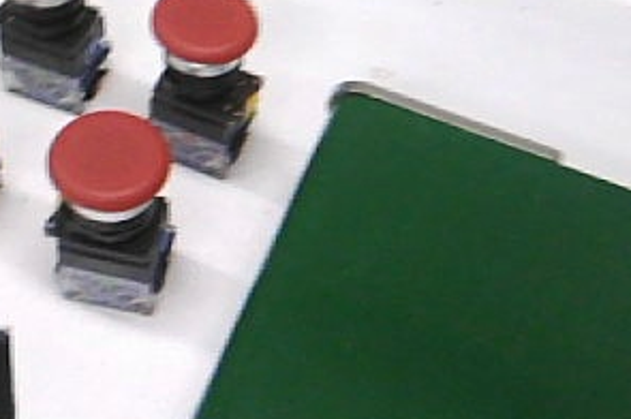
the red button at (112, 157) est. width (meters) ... 0.037
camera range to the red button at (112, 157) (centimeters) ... 33.0
